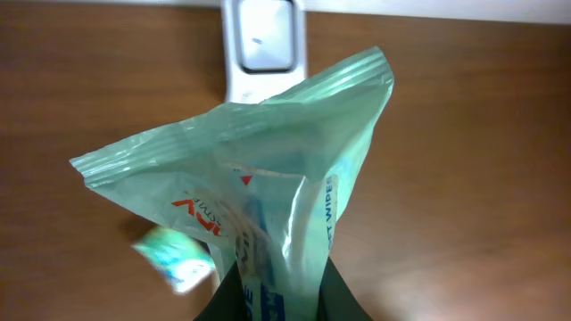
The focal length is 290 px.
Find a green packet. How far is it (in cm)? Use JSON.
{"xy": [175, 254], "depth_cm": 30.7}
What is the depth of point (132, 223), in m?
0.330
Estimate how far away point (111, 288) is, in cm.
31.6
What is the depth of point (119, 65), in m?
0.344
